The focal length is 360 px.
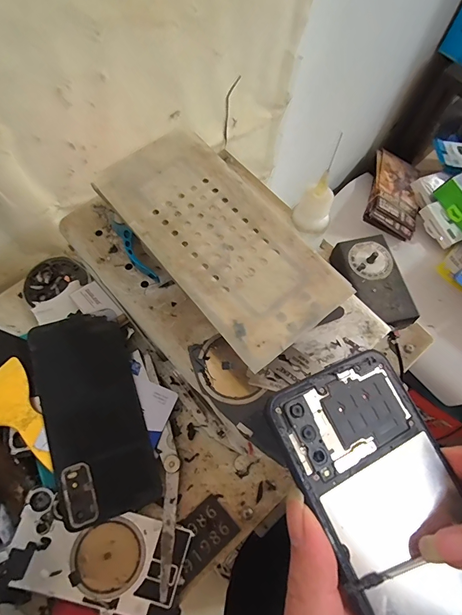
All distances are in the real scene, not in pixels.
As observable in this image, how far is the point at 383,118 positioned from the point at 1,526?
1.049 metres

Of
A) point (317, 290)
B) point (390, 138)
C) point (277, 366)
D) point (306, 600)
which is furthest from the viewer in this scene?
point (390, 138)

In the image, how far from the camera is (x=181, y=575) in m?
0.267

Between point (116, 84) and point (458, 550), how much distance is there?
0.427m

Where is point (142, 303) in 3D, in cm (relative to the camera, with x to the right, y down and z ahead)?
(-6.5, -0.2, 26.9)

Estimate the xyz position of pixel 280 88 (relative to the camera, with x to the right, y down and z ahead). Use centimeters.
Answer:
(7.0, -31.1, 52.8)

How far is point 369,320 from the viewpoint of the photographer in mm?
267

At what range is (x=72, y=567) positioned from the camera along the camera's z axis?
26.1 centimetres

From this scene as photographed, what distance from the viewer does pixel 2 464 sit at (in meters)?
0.276

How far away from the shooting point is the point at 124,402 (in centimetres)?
29.4

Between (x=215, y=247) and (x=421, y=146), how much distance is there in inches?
37.10

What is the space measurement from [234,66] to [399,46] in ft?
1.848

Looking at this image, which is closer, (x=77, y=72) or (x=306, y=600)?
(x=306, y=600)

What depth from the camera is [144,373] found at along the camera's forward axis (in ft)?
1.017

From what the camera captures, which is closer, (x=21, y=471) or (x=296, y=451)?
(x=296, y=451)

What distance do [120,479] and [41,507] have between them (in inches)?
2.40

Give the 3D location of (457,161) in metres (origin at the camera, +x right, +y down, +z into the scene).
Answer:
(0.571, -0.369, 0.928)

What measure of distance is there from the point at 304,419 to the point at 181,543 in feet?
0.597

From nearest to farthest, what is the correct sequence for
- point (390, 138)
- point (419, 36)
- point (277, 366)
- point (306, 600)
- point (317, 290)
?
point (306, 600), point (317, 290), point (277, 366), point (419, 36), point (390, 138)

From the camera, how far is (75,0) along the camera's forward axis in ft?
0.951

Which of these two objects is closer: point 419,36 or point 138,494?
point 138,494

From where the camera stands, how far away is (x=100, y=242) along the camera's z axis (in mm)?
288

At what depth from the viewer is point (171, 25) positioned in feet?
1.157
